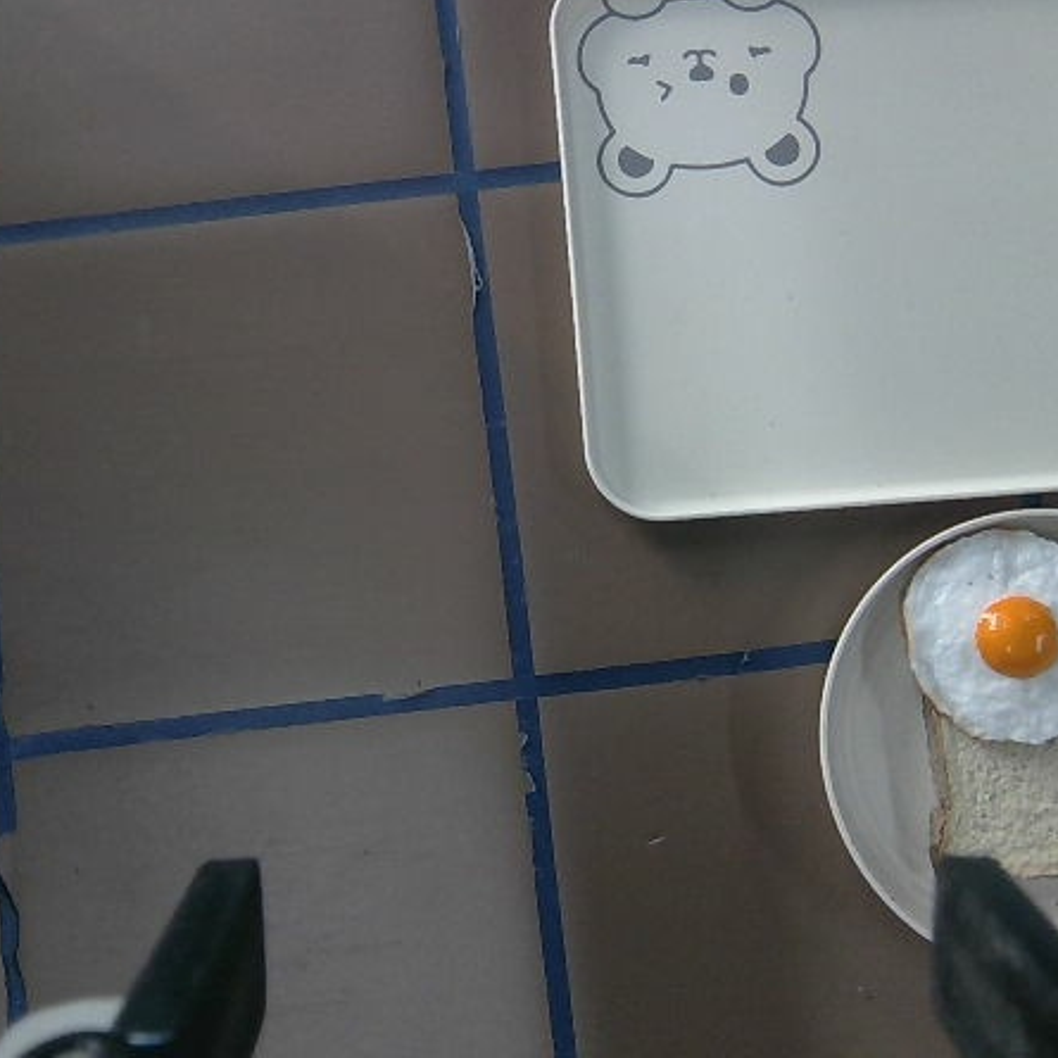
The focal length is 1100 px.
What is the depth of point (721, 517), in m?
0.506
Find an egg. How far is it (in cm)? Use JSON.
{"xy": [1011, 631], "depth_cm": 46.3}
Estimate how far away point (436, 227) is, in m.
0.521
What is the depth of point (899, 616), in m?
0.482
